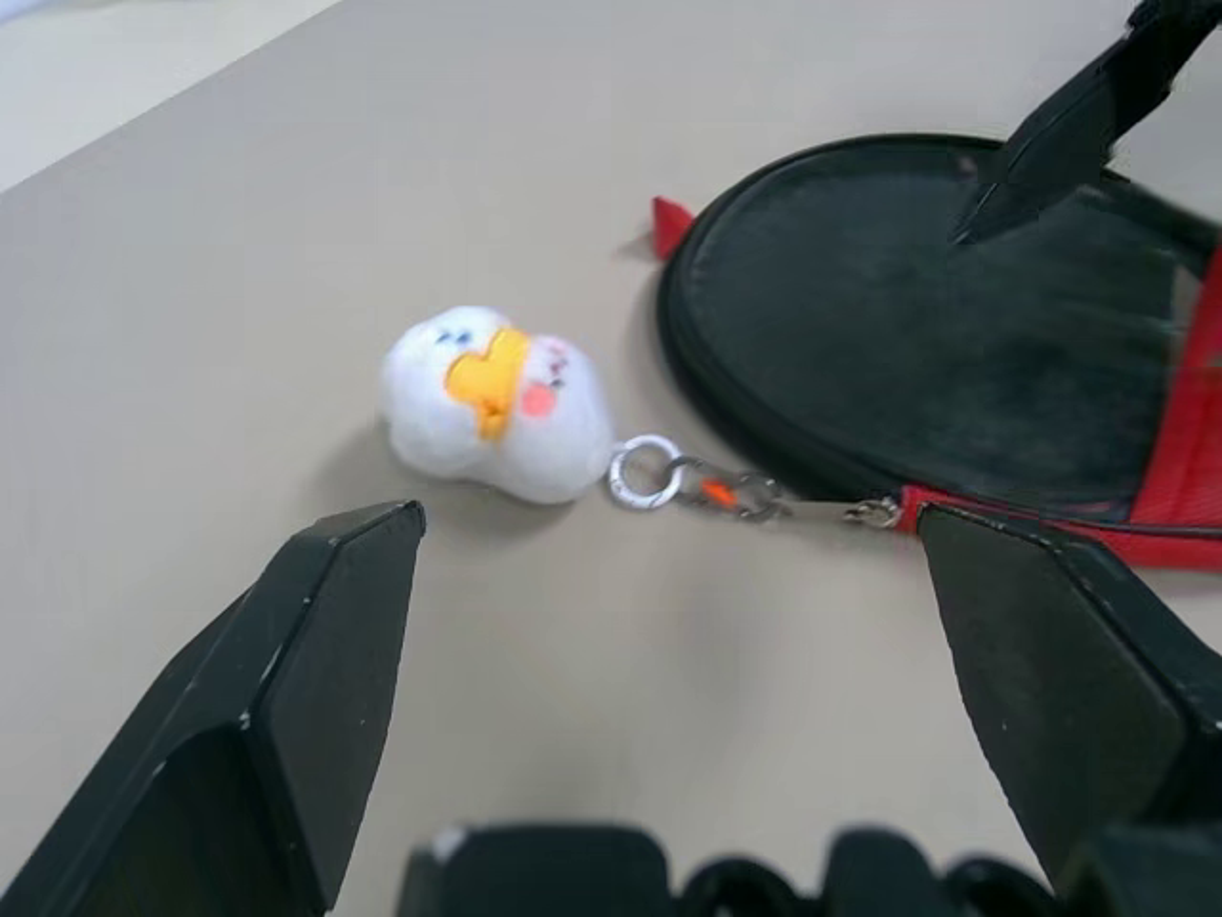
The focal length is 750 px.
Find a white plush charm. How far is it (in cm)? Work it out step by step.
Position in the image: (499, 405)
Endpoints: (382, 372), (611, 430)
Span in the image = sqrt((611 - 382)^2 + (430 - 372)^2) = 236 px
True span ≈ 6.3 cm
Depth = focal length * true span / span in the image = 750 * 6.3 / 236 = 20.0 cm
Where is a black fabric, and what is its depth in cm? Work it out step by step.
Position in the image: (995, 371)
Endpoints: (674, 257), (1166, 389)
Span in the image = sqrt((1166 - 674)^2 + (389 - 257)^2) = 509 px
True span ≈ 15.6 cm
Depth = focal length * true span / span in the image = 750 * 15.6 / 509 = 23.0 cm
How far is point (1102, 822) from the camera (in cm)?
6.6
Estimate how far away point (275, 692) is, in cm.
6.1
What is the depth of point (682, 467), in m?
0.217
